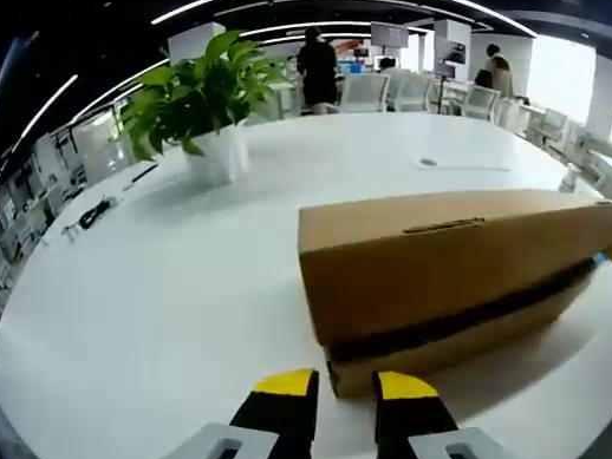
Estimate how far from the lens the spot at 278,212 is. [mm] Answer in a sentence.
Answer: Along the camera's viewing axis, the spot at 278,212 is 410 millimetres out.
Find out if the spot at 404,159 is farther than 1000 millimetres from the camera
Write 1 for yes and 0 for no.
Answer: 0
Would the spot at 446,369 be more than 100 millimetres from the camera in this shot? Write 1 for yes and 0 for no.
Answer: 1
